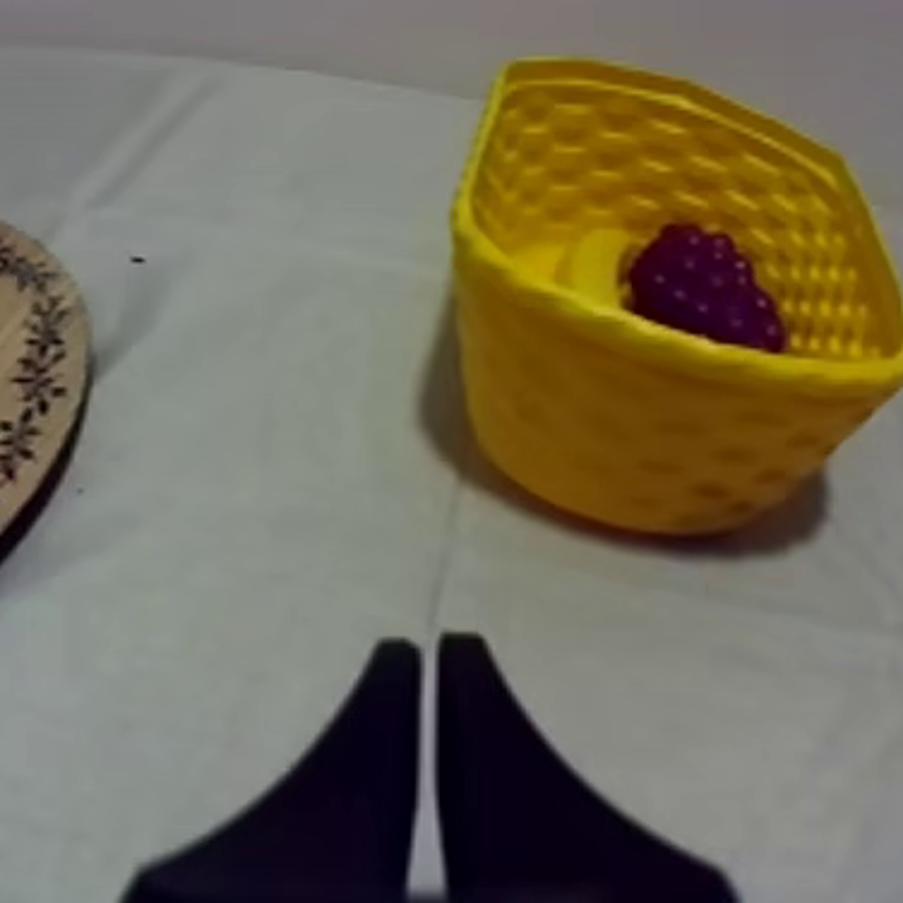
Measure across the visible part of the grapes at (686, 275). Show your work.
Physical size ≈ 7.5 cm
Opposite edges: (630, 257), (778, 306)
Apparent size = √((778 − 630)² + (306 − 257)²) = 156 px
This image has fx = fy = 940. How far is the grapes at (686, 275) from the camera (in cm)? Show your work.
Distance from the camera = focal length × physical size / apparent size = 940 × 7.5 / 156 = 45.2 cm
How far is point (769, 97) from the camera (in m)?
0.596
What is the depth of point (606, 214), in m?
0.472
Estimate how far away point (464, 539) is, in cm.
34.9
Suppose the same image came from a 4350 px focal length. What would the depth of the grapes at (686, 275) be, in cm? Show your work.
Distance from the camera = focal length × physical size / apparent size = 4350 × 7.5 / 156 = 209.1 cm
